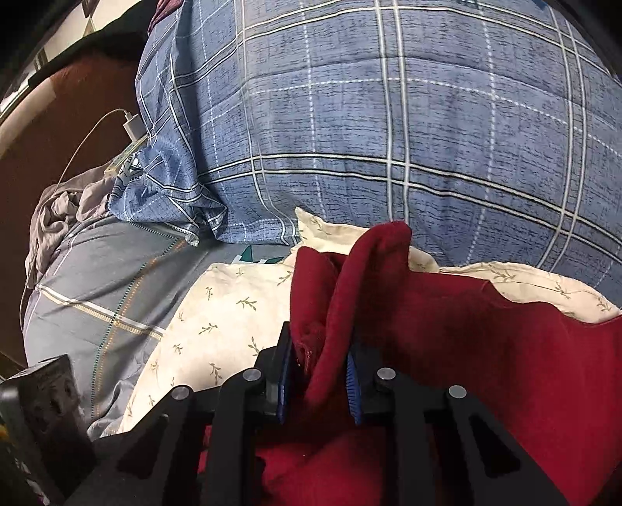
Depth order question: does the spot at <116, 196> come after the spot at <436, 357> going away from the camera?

yes

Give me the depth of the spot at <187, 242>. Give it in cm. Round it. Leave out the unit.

32

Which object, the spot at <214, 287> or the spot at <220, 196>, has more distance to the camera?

spot at <220, 196>

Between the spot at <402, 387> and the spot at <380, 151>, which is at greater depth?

spot at <380, 151>

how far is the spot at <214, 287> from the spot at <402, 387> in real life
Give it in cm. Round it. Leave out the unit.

25

